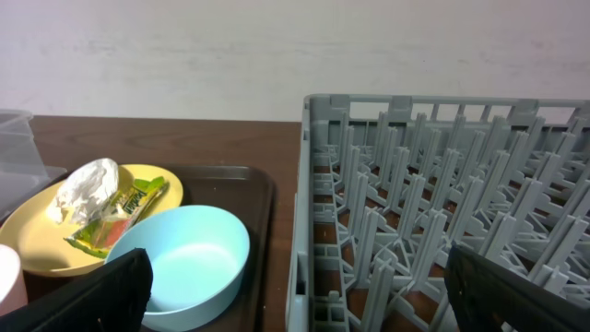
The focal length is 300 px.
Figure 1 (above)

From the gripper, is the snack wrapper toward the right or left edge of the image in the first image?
left
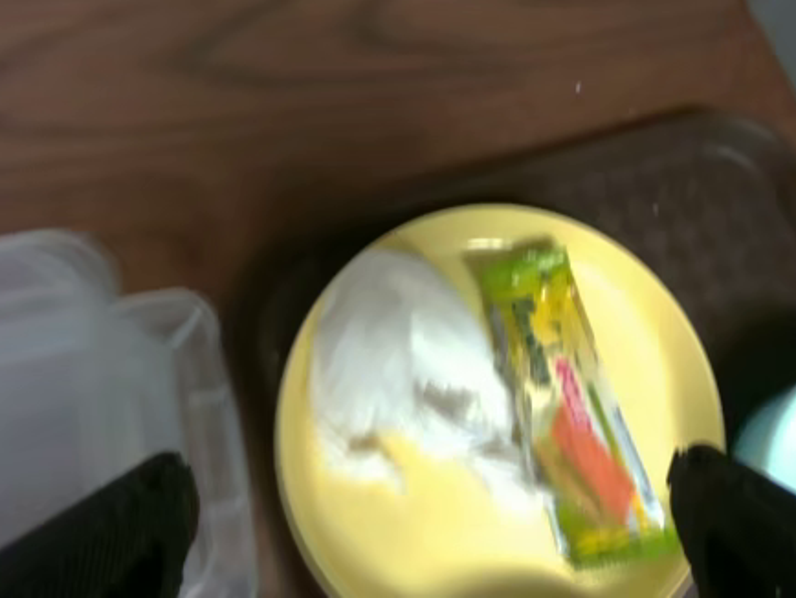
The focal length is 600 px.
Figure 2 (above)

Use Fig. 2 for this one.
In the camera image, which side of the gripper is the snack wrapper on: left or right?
right
